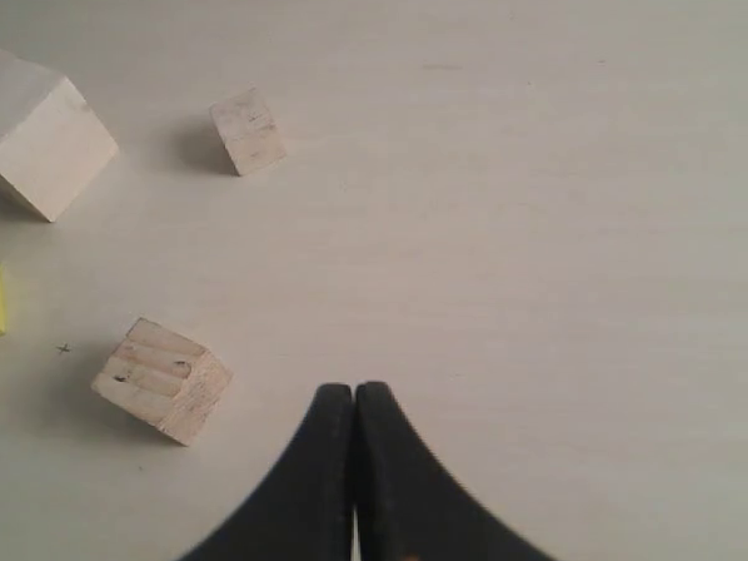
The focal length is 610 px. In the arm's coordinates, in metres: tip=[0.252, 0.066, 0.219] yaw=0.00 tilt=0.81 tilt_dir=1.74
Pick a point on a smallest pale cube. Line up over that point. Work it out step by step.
Smallest pale cube: pixel (249, 130)
Going straight down, the gripper lands at: (414, 509)
Error right in the picture ≈ -0.108 m
Error up in the picture ≈ 0.250 m
Picture right, in the arm's axes = (cos(yaw), sin(yaw)) = (cos(0.00), sin(0.00)) = (1.000, 0.000)
Picture up, in the arm's axes = (-sin(yaw), cos(yaw)) = (0.000, 1.000)
Move = error right × picture right + error up × picture up = -0.108 × (1.000, 0.000) + 0.250 × (0.000, 1.000) = (-0.108, 0.250) m
Target = tip + move = (0.252, 0.066) + (-0.108, 0.250) = (0.144, 0.316) m
Length of the move = √((-0.108)² + 0.250²) = 0.272 m
Lined up before the move (within 0.02 m)? 0.272 ≥ 0.02, so no
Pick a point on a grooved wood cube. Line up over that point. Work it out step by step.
Grooved wood cube: pixel (163, 377)
Going straight down, the gripper lands at: (414, 509)
Error right in the picture ≈ -0.136 m
Error up in the picture ≈ 0.065 m
Picture right, in the arm's axes = (cos(yaw), sin(yaw)) = (cos(0.00), sin(0.00)) = (1.000, 0.000)
Picture up, in the arm's axes = (-sin(yaw), cos(yaw)) = (0.000, 1.000)
Move = error right × picture right + error up × picture up = -0.136 × (1.000, 0.000) + 0.065 × (0.000, 1.000) = (-0.136, 0.065) m
Target = tip + move = (0.252, 0.066) + (-0.136, 0.065) = (0.116, 0.131) m
Length of the move = √((-0.136)² + 0.065²) = 0.151 m
Lined up before the move (within 0.02 m)? 0.151 ≥ 0.02, so no
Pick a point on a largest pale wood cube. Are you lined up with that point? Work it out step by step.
Largest pale wood cube: pixel (29, 130)
Going straight down, the gripper lands at: (414, 509)
Error right in the picture ≈ -0.254 m
Error up in the picture ≈ 0.240 m
Picture right, in the arm's axes = (cos(yaw), sin(yaw)) = (cos(0.00), sin(0.00)) = (1.000, 0.000)
Picture up, in the arm's axes = (-sin(yaw), cos(yaw)) = (0.000, 1.000)
Move = error right × picture right + error up × picture up = -0.254 × (1.000, 0.000) + 0.240 × (0.000, 1.000) = (-0.254, 0.240) m
Target = tip + move = (0.252, 0.066) + (-0.254, 0.240) = (-0.002, 0.306) m
Length of the move = √((-0.254)² + 0.240²) = 0.349 m
Lined up (within 0.02 m)? 0.349 ≥ 0.02, so no
